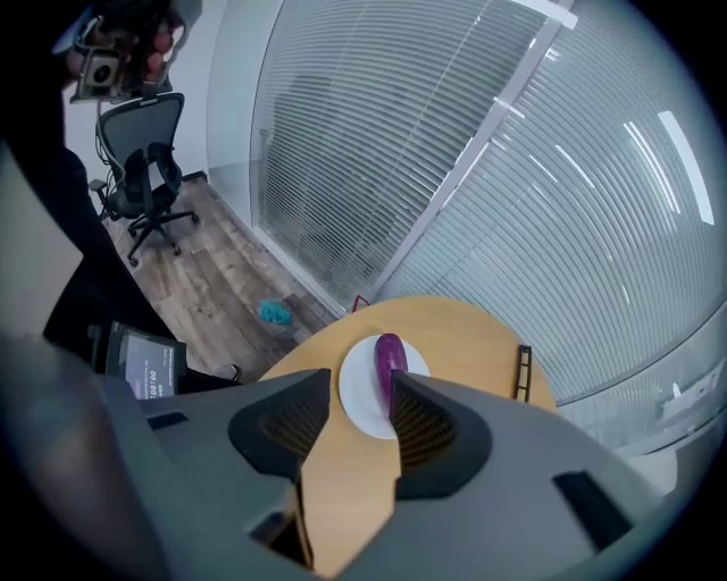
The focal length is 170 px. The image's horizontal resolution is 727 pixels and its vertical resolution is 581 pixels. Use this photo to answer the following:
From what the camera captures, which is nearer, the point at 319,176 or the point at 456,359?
the point at 456,359

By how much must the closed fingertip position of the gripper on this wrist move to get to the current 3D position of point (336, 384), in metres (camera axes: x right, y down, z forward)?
(-0.031, 0.080, 0.112)

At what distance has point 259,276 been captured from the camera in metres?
1.045

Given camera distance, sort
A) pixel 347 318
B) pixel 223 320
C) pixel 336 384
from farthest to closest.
pixel 223 320
pixel 347 318
pixel 336 384

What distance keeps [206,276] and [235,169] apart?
2.580ft

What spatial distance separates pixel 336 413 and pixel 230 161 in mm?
1633

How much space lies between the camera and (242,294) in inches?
36.66

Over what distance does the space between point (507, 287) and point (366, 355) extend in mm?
517

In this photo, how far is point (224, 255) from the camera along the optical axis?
101.0 centimetres

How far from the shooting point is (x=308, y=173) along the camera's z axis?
663mm

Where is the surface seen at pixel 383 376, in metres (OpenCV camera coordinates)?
(0.026, 0.120, 0.217)

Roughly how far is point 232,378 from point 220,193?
1658mm

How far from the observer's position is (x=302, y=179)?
0.701 metres

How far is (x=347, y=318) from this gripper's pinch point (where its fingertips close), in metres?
0.182

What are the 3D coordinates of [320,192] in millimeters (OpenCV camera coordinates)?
(-192, -423, 687)

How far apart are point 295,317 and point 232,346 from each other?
15.66 inches

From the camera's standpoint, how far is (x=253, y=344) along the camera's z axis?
811 mm

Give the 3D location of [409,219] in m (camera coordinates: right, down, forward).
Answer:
(0.151, -0.231, 0.544)

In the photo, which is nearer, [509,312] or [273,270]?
[509,312]

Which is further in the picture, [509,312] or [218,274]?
[218,274]

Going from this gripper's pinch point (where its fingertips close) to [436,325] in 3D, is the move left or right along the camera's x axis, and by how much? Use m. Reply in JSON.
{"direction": "right", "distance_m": 0.165}

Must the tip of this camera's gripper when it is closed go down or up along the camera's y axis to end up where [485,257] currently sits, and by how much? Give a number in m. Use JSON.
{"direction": "up", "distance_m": 0.150}

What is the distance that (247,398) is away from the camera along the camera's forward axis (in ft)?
0.170

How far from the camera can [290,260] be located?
1.141 meters

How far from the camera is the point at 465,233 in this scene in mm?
468

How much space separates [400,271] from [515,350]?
49.6 centimetres

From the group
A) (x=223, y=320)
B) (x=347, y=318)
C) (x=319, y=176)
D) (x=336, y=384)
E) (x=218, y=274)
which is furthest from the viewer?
(x=218, y=274)
